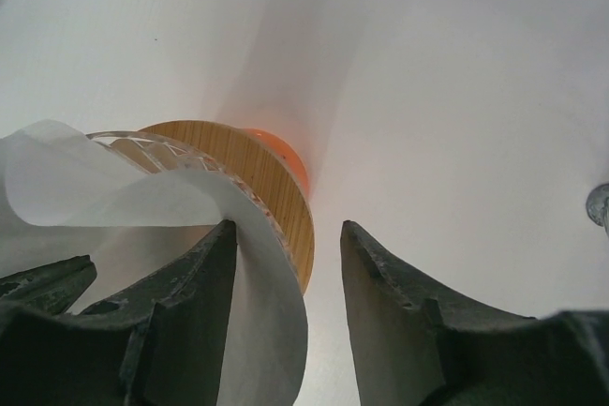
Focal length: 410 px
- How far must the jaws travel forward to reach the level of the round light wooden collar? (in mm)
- 25 millimeters.
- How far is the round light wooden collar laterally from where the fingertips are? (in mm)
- Left: 16 millimeters.
